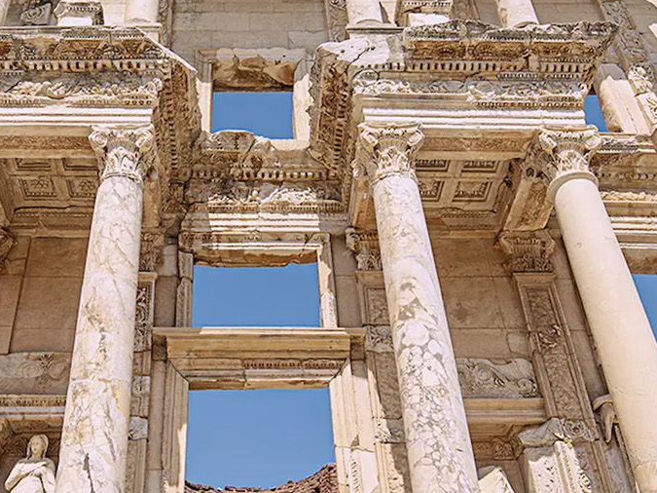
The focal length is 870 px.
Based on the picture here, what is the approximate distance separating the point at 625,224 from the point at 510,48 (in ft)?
11.5

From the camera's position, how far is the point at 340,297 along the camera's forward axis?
1235cm

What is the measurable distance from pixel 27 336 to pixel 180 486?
314 centimetres

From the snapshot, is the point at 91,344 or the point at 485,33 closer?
the point at 91,344

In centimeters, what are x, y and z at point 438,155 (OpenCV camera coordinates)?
(142, -119, 1143)

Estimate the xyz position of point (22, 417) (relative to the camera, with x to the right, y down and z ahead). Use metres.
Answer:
(-3.90, 2.17, 10.93)

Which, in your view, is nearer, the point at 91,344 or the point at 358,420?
the point at 91,344

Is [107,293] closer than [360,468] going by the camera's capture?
Yes

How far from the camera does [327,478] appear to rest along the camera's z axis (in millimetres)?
20693

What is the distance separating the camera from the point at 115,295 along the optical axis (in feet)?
29.9

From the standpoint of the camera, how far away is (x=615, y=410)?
32.0ft

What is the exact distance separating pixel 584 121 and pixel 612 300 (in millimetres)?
2707

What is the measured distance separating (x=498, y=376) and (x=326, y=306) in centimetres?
252

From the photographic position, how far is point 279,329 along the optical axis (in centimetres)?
1164

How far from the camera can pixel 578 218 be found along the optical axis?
1027 cm

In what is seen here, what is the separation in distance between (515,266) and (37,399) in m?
6.97

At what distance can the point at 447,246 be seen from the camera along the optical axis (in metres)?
13.3

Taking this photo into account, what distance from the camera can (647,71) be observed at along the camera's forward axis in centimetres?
1553

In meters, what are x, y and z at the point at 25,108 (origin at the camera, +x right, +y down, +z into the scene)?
(-3.77, -1.71, 10.50)

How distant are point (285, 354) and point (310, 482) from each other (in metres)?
10.2

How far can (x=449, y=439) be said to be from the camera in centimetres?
844
